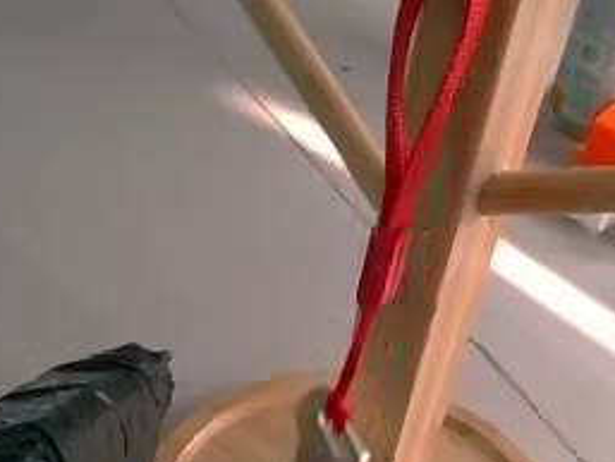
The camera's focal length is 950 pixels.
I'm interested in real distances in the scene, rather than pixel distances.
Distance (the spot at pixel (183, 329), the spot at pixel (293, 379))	5 centimetres
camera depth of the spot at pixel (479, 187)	19 centimetres
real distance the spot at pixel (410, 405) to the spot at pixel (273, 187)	21 centimetres
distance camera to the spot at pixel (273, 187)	42 centimetres
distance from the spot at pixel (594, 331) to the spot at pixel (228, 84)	23 centimetres
